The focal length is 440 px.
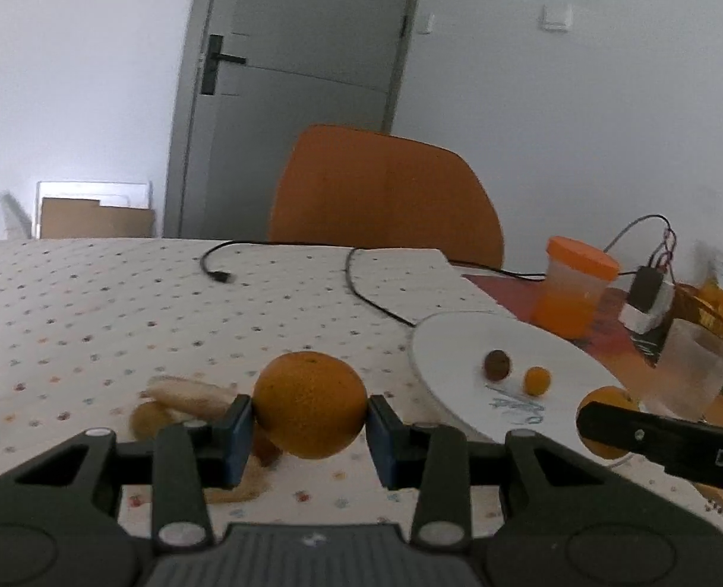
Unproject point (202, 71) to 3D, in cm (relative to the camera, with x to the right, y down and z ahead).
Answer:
(-56.4, -82.2, 140.4)

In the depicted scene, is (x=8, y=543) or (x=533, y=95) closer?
(x=8, y=543)

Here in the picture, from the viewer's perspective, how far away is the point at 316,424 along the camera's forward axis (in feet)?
0.44

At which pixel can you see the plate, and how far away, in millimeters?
(458,338), 383 millimeters

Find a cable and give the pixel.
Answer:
(356, 293)

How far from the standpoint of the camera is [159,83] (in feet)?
4.51

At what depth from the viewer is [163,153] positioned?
1.50 metres

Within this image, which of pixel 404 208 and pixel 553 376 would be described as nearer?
pixel 553 376

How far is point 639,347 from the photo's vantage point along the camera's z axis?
22.27 inches

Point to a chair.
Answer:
(385, 191)

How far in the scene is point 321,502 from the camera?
0.727 ft

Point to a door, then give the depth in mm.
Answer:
(305, 59), 1543 mm

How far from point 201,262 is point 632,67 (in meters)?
1.01

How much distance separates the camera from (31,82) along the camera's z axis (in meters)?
1.14

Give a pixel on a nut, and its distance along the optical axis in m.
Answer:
(496, 365), 0.364 m

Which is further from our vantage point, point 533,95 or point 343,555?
point 533,95

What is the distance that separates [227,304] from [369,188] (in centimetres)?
48.2

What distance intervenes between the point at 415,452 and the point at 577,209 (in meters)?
1.08

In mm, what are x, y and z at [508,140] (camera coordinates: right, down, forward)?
(445, -452, 1213)

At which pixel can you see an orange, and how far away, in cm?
[309, 405], 13.5 cm

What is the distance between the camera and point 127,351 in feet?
0.97

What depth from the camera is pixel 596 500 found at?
0.06 meters

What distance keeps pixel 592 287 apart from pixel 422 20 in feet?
5.06
